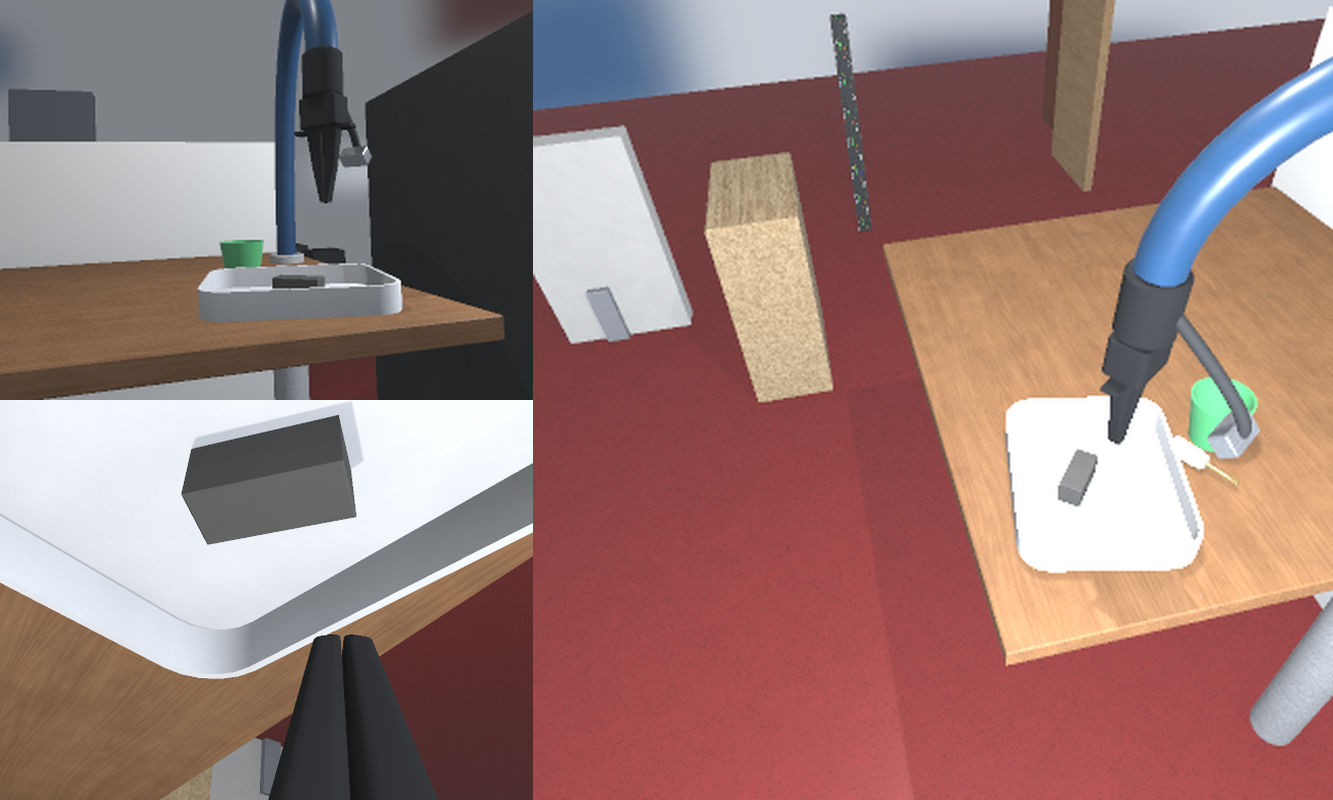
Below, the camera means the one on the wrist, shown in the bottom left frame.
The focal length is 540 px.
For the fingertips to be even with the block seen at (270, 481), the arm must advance 10.6 cm.
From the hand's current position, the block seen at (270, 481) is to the left.
